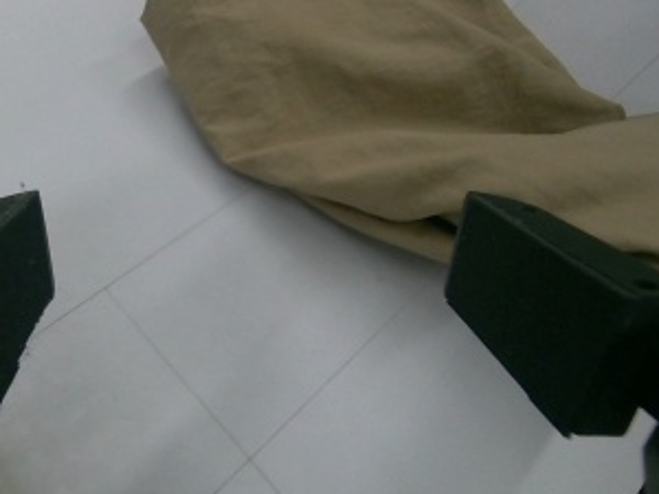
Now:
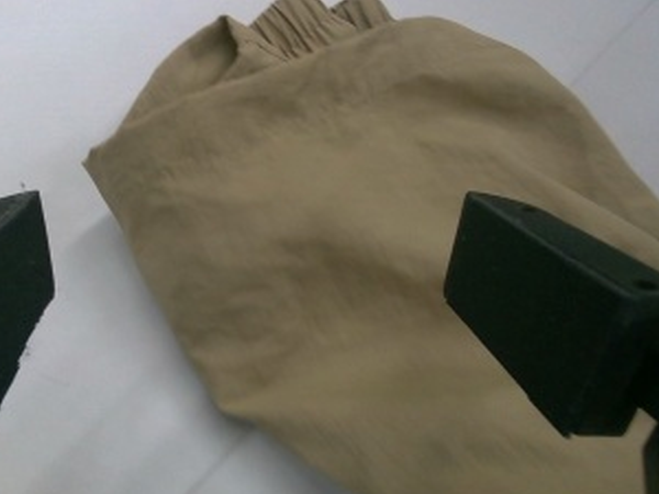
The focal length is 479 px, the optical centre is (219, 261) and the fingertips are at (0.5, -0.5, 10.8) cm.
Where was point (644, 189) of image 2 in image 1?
[527, 33]
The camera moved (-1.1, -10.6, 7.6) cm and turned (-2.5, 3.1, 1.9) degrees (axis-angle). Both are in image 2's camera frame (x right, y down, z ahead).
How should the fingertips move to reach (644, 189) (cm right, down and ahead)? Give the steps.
Match in image 1: (527, 33)
Lens distortion: small
Corrected for the turn = (527, 33) rotated by (2.5, -3.1, -1.9) degrees = (490, 5)
Disparity in y = 5 - 189 = -184 px
Pixels from centre = 5 - 261 = -256 px
Depth = (focal length * move down - pixels from centre * move ahead) / disparity = (479 * (-10.6) - (-256) * 7.6) / (-184) = (-5077.4 - (-1945.6)) / (-184) = -3131.8 / (-184) = 17.0 cm
Right of the camera ≈ 15.3 cm
Down from the camera ≈ -2.6 cm
Offset = (right, down, depth) - fingertips = (15.3, -2.6, 17.0) - (0.5, -0.5, 10.8) = (14.8, -2.1, 6.2) cm
Between the fingers? no
